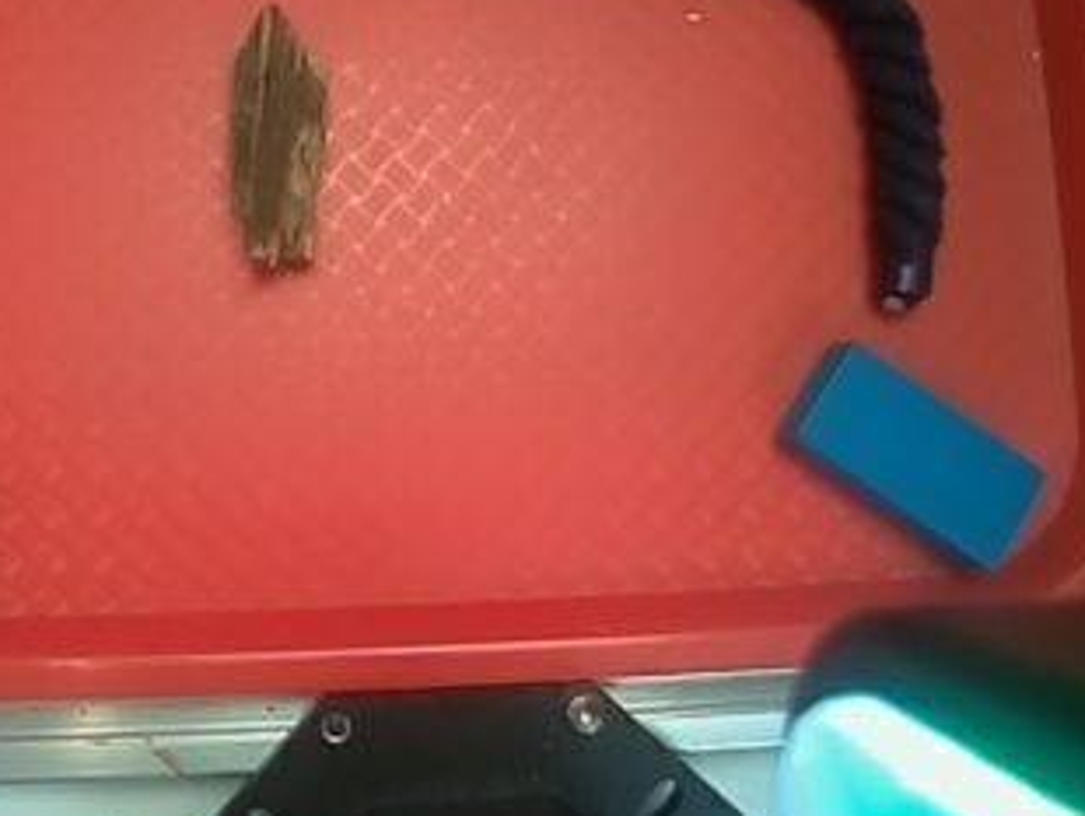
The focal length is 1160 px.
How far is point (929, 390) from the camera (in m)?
0.290
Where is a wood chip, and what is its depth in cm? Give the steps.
Position in the image: (281, 141)
Edge pixels: (280, 8), (280, 267)
Size in the image = 267 − 8 = 259 px
Real size ≈ 6.4 cm
Depth = focal length × real size ÷ size in the image = 1160 × 6.4 ÷ 259 = 28.7 cm
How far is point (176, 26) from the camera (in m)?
0.290
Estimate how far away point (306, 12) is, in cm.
29.2
